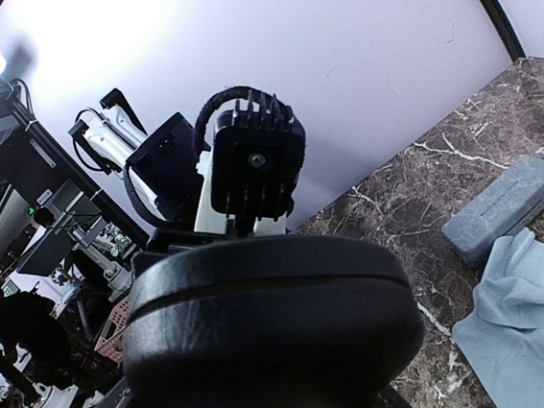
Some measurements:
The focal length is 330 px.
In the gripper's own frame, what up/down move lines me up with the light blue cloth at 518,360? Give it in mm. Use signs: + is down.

110

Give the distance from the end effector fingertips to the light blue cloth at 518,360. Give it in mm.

265

